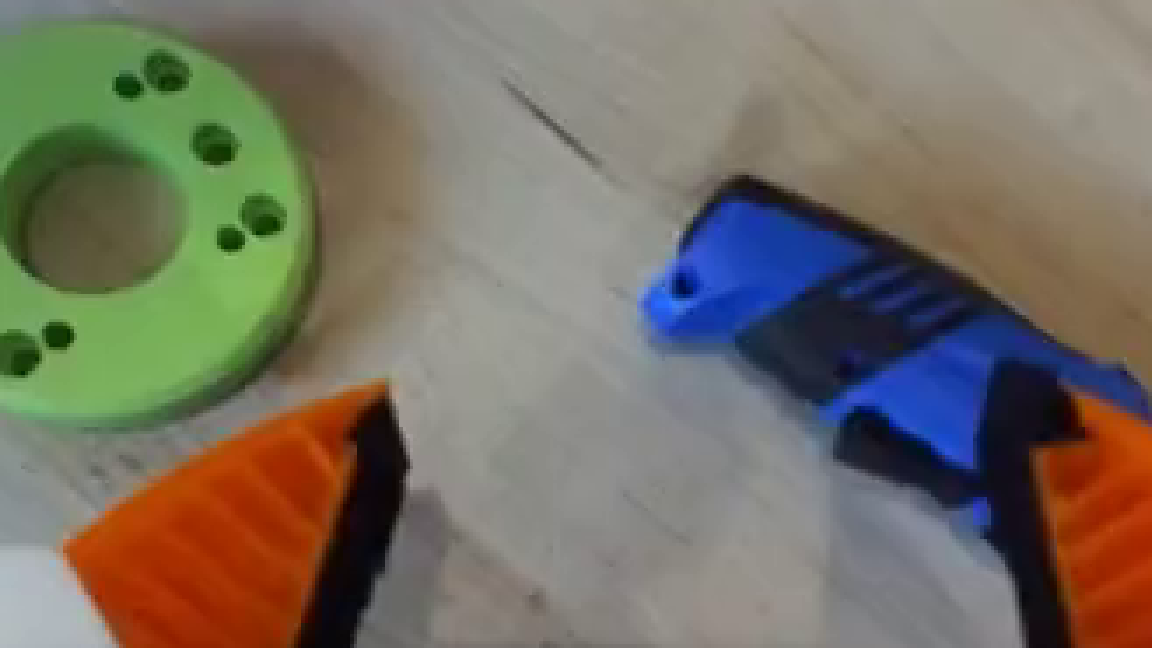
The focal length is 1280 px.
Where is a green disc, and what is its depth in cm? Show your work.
Position in the image: (64, 96)
Endpoints: (10, 38), (167, 416)
Size in the image = √((167 − 10)² + (416 − 38)²) = 409 px
True size ≈ 9.2 cm
Depth = focal length × true size ÷ size in the image = 1280 × 9.2 ÷ 409 = 28.8 cm
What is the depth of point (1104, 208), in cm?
36.2
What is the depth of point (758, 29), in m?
0.35
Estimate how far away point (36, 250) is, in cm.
28.6
